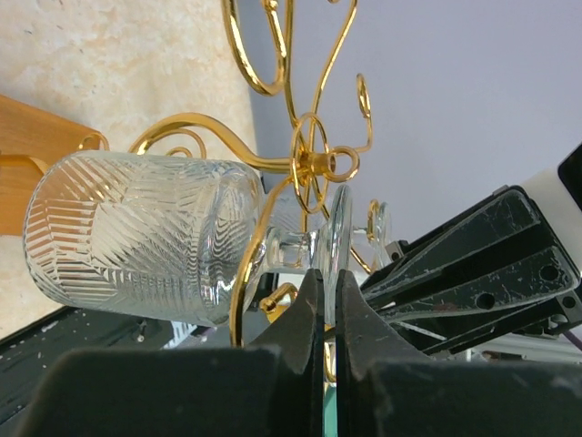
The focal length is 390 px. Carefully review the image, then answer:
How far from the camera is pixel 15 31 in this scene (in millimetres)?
392

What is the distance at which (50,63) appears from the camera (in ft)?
1.383

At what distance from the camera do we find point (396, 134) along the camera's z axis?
74.3 cm

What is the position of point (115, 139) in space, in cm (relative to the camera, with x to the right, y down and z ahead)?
(-21.0, -9.5, 49.6)

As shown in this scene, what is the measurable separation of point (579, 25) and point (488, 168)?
0.258 meters

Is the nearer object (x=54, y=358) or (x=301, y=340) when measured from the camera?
(x=301, y=340)

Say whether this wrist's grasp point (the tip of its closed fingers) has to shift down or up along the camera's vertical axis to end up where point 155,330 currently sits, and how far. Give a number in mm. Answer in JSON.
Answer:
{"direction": "down", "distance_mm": 132}

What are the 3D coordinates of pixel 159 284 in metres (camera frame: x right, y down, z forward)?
(-0.050, 0.025, 0.156)

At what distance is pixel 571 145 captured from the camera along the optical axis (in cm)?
61.0

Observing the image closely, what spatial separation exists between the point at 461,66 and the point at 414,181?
0.733ft

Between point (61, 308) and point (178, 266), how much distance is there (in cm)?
36.3

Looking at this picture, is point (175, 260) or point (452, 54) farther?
point (452, 54)

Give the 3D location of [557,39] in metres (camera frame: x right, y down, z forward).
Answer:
(0.426, -0.286, 0.582)

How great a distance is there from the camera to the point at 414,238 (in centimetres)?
78.3

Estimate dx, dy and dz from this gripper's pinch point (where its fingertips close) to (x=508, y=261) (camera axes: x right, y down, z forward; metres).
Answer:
(0.095, 0.003, 0.040)

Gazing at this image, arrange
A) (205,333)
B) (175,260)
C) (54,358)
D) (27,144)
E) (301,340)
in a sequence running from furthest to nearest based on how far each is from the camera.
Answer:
(205,333) > (54,358) > (27,144) > (175,260) > (301,340)

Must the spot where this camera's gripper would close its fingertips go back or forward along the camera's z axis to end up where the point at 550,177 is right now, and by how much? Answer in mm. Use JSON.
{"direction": "forward", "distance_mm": 55}

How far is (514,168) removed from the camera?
2.174ft

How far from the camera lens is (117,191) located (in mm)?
162

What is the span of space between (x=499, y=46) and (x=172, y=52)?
1.714 feet

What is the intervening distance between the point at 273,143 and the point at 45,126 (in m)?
0.484

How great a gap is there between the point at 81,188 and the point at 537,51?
70.2cm

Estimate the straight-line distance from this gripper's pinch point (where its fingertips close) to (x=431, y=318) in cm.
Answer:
9.2

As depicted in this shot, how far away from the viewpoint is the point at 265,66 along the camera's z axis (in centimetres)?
80.3

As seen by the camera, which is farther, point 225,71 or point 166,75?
point 225,71

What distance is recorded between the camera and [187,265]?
152 mm

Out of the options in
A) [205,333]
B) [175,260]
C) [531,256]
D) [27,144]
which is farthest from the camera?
[205,333]
